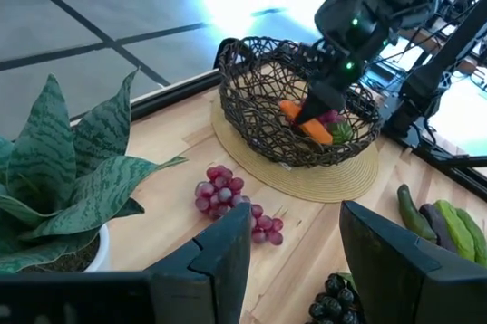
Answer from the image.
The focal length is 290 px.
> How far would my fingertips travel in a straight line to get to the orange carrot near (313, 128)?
36.7 cm
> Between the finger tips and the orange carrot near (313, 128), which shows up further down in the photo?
the finger tips
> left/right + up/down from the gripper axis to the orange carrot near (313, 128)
right: 5.9 cm, down: 5.0 cm
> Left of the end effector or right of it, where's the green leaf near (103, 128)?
left
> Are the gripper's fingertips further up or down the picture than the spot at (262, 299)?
up
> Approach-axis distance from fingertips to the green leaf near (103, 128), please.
12.0 cm
